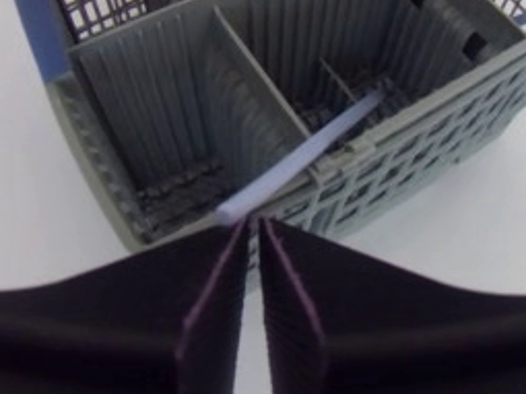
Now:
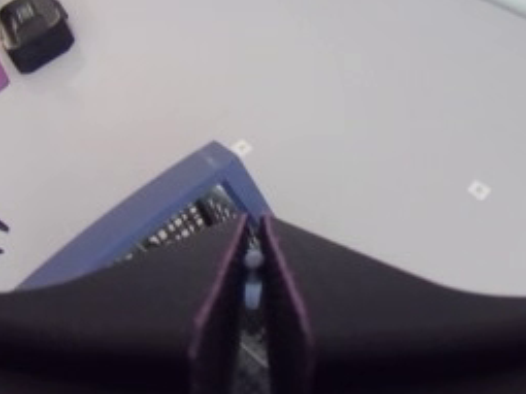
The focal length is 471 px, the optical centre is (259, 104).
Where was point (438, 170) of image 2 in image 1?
out of view
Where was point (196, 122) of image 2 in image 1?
out of view
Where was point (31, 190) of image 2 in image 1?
out of view
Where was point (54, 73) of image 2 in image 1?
out of view
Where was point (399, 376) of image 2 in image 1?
on the gripper
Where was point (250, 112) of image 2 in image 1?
out of view
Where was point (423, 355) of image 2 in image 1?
on the gripper
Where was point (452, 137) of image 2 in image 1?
out of view
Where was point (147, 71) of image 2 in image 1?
out of view
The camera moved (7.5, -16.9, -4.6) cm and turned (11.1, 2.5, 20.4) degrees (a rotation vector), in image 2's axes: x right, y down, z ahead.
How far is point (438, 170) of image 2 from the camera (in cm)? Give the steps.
Same point in image 1: out of view, so can't triangulate
Depth by eye ≈ 40.8 cm
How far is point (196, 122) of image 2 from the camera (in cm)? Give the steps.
Same point in image 1: out of view, so can't triangulate
Depth by eye ≈ 51.0 cm
